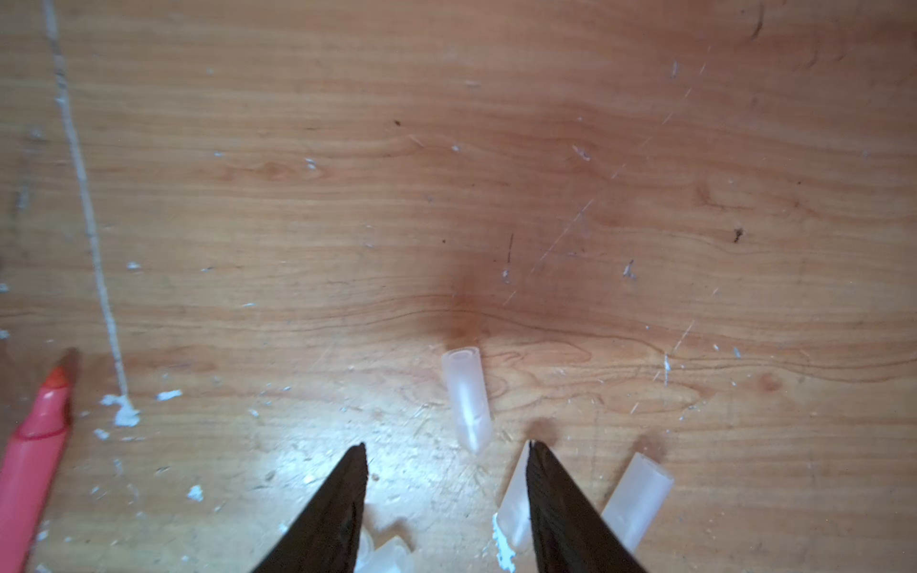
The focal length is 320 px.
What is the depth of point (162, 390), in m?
0.14
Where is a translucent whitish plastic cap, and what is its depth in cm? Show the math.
Position in the image: (463, 373)
Edges: (459, 349), (477, 453)
Apparent span = sqrt((477 - 459)**2 + (453 - 349)**2) = 106 px
Real span ~ 4.4 cm
Depth = focal length * real span / apparent span = 320 * 4.4 / 106 = 13.3 cm
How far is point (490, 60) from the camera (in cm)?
12.6
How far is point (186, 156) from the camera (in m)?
0.13
